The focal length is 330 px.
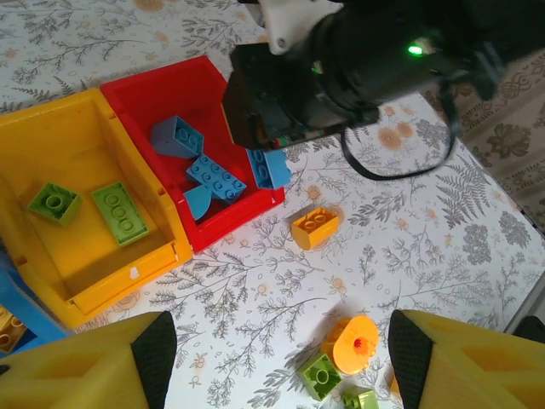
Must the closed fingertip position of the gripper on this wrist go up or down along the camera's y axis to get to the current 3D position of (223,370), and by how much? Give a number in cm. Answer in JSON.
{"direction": "down", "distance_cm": 12.7}

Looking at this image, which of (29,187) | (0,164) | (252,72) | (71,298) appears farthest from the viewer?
(29,187)

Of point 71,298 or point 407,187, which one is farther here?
point 407,187

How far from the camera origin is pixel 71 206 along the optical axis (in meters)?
0.32

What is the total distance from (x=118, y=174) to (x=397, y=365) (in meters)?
0.35

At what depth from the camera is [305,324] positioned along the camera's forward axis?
0.36 meters

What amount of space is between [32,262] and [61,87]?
9.41 inches

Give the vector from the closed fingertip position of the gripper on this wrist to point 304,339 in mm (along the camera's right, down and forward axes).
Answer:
(30, 111, 265)

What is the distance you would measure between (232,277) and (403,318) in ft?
0.96

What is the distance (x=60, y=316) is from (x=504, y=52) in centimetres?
32.5

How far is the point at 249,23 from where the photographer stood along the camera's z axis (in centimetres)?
52.0

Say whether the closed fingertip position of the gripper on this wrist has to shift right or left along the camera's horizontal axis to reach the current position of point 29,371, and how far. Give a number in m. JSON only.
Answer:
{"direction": "left", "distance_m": 0.048}

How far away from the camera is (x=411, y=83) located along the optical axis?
15.4 cm

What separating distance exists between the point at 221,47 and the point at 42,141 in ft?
0.93

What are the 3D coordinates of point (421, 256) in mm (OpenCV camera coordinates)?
(199, 71, 450)

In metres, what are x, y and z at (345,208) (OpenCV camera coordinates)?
(0.093, 0.004, 0.441)

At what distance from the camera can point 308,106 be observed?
0.20 m

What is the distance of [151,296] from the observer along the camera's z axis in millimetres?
329

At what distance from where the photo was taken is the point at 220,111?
387 millimetres

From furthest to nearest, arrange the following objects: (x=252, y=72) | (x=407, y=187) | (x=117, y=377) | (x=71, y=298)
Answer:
(x=407, y=187) → (x=71, y=298) → (x=252, y=72) → (x=117, y=377)

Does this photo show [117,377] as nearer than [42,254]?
Yes

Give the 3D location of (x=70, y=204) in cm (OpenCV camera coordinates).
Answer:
(-20.4, 0.0, 32.7)

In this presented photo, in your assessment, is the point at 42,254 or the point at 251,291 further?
the point at 251,291

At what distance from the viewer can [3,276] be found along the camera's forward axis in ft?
0.67

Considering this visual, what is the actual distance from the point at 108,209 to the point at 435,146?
49.1 centimetres

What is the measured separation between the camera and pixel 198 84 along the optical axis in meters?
0.38

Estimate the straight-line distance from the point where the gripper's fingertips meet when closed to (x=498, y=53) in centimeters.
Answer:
12.4
